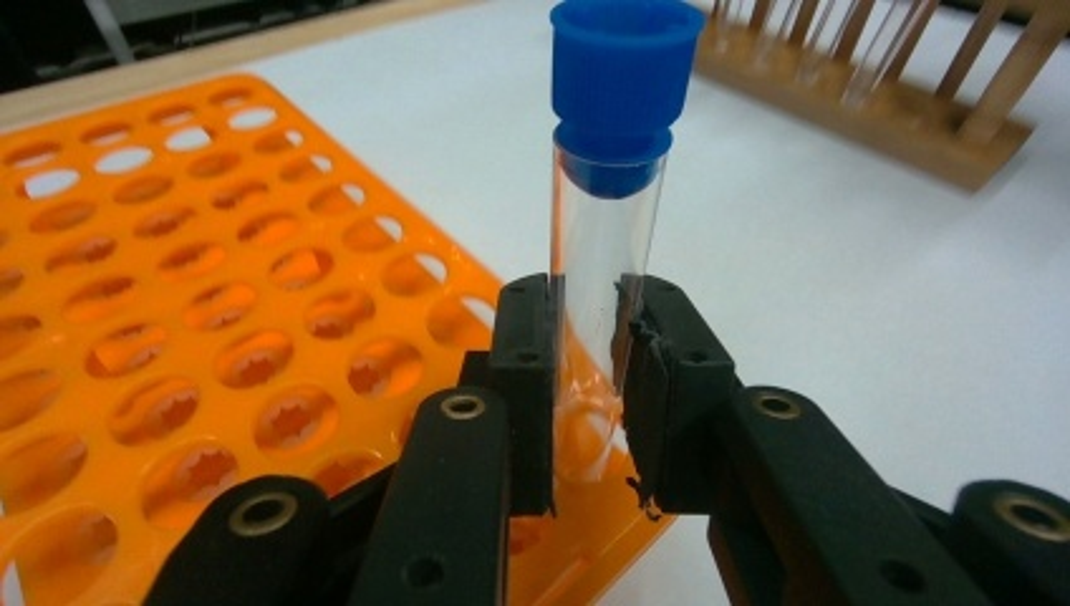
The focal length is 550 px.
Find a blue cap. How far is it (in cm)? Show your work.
Position in the image: (622, 39)
Opposite edges: (553, 82), (687, 82)
Apparent size = 687 - 553 = 134 px
Actual size ≈ 1.4 cm
Distance from the camera = focal length * actual size / apparent size = 550 * 1.4 / 134 = 5.7 cm
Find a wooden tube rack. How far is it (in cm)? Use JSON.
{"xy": [957, 137], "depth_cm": 27.2}
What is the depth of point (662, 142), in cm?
6.2
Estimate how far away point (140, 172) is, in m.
0.182
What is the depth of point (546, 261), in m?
0.228
